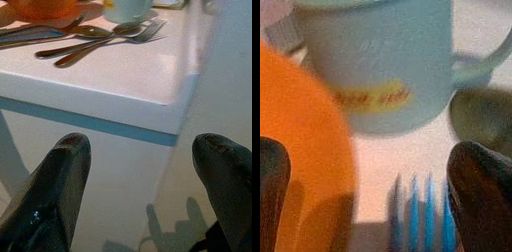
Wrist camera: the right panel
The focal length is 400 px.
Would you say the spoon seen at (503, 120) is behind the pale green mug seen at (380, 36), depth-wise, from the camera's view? yes
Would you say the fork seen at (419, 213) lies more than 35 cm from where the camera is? no
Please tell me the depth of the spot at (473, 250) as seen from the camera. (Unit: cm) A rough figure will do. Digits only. 9
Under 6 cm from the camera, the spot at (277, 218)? no
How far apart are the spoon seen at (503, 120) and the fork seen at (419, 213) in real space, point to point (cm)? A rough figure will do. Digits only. 7
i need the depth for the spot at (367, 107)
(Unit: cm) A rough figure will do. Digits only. 20
